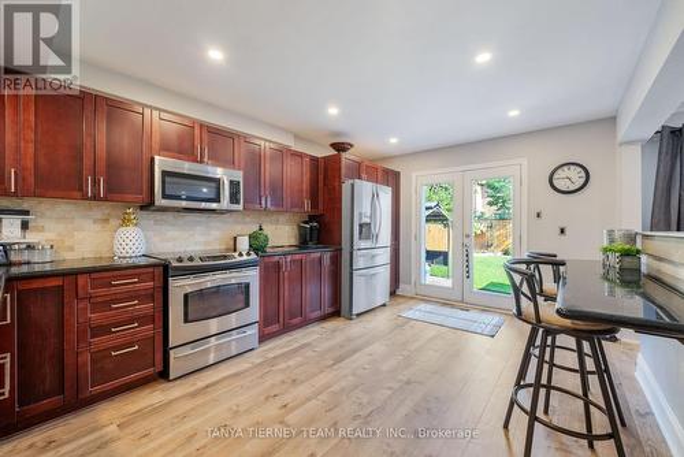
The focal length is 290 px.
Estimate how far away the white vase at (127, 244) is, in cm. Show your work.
Edge pixels: (112, 242), (145, 242)
True size ≈ 28.8 cm
Size in the image = 145 - 112 = 33 px
Depth = focal length * true size / size in the image = 290 * 28.8 / 33 = 253.1 cm
